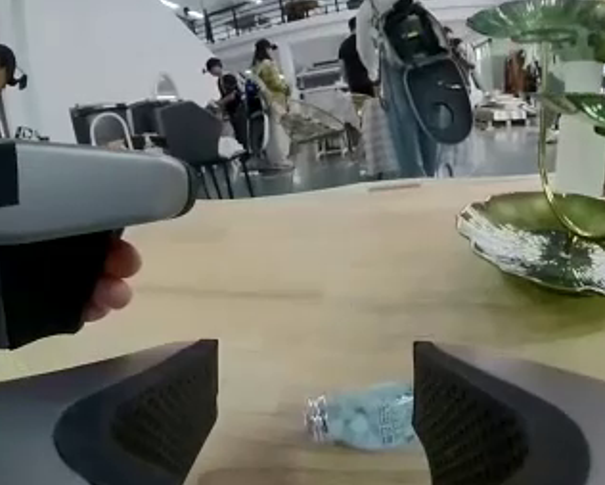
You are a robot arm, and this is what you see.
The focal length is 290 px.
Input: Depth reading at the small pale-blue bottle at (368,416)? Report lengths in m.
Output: Roughly 0.152 m.
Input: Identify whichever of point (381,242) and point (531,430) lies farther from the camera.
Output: That's point (381,242).
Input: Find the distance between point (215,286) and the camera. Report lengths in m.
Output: That's 0.355 m.
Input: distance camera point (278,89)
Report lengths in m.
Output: 2.779 m from the camera.
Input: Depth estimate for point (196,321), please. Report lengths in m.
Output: Maybe 0.297 m.
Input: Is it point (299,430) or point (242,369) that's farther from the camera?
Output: Point (242,369) is the farther one.
